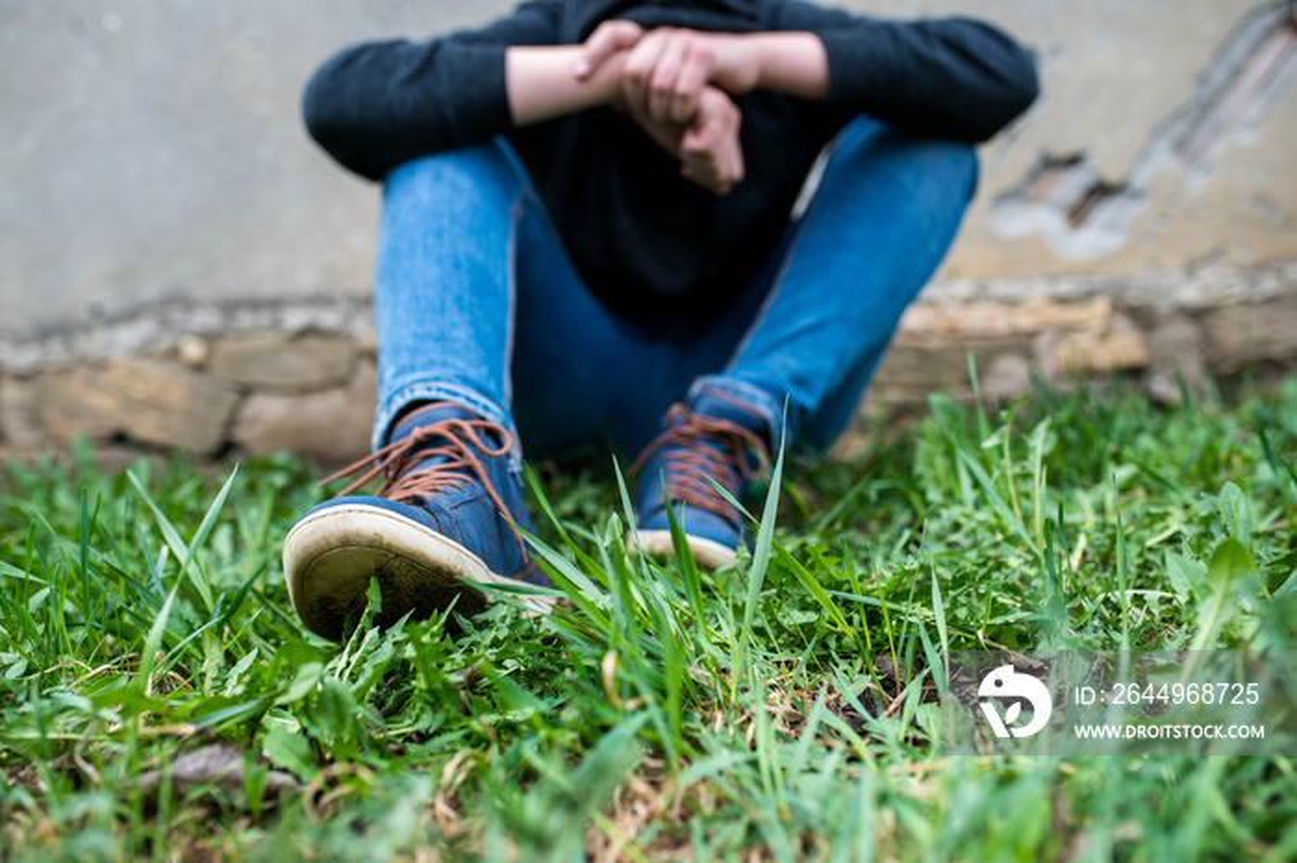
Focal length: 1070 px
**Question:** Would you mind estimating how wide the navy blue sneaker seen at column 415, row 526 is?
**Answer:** Approximately 10.0 centimetres.

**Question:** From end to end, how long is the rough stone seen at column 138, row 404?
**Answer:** That's around 23.0 centimetres.

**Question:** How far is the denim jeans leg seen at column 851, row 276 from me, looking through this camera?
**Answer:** It's 81.9 centimetres away.

